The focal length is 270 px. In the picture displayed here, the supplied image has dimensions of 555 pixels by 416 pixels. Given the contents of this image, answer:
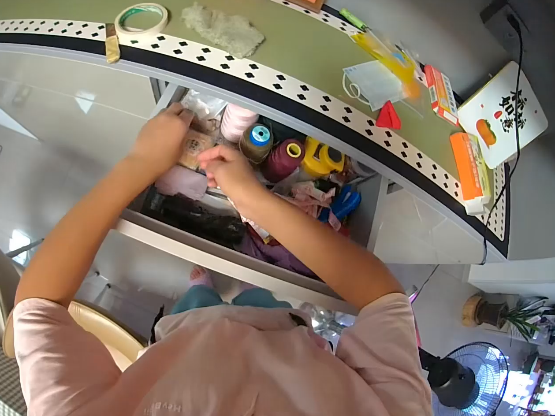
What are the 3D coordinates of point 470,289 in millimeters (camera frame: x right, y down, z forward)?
(1624, 630, 1724)

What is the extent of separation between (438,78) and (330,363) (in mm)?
610

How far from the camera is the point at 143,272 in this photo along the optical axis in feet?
4.248

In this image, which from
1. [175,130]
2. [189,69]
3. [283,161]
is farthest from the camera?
[283,161]

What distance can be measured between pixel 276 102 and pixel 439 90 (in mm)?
395

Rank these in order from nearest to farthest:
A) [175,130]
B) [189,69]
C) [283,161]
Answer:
[175,130] → [189,69] → [283,161]

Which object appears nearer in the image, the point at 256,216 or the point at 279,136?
the point at 256,216

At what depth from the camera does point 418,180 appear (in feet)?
1.450

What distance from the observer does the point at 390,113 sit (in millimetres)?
425

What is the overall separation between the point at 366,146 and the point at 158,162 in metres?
0.316

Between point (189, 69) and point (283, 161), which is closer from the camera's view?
point (189, 69)

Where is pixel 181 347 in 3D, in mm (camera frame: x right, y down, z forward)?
(-114, 177, 291)

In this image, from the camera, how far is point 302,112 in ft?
1.291

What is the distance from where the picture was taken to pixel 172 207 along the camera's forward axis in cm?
42.7

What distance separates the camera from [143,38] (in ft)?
1.107

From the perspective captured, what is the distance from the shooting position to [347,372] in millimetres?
246

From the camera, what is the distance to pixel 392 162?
1.409 feet

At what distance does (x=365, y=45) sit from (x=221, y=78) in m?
0.310

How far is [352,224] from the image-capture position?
0.507 meters

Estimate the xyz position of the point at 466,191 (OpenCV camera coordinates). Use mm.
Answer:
(401, -35, 465)

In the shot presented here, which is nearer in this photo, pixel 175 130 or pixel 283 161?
pixel 175 130

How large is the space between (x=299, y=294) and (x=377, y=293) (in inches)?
4.18

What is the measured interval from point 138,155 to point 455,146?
0.578 m
